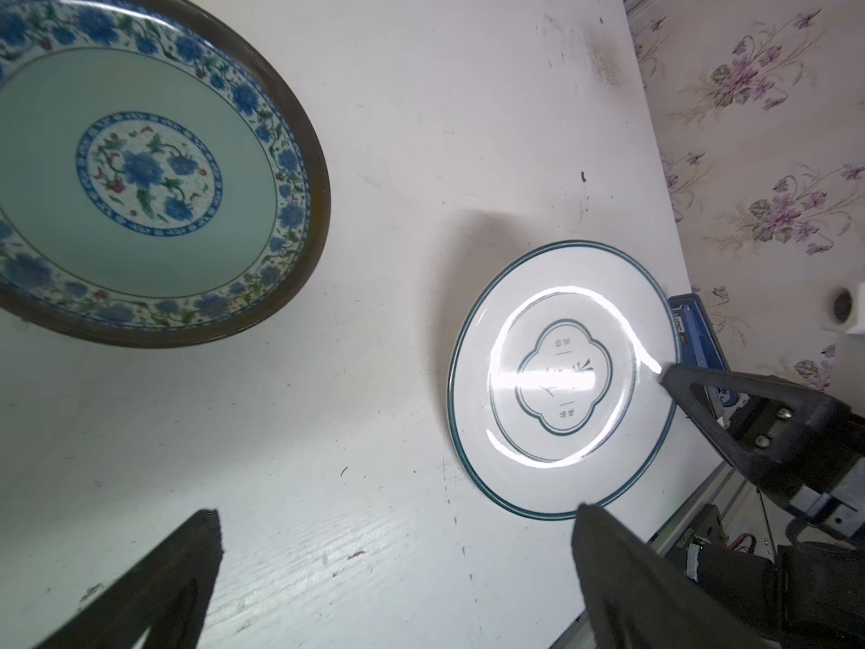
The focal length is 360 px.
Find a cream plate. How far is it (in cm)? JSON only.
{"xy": [560, 409], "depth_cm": 25.6}
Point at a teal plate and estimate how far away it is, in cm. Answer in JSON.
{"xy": [110, 172], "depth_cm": 15.3}
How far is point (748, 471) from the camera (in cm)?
23.6
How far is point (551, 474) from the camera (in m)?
0.253
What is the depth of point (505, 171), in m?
0.325
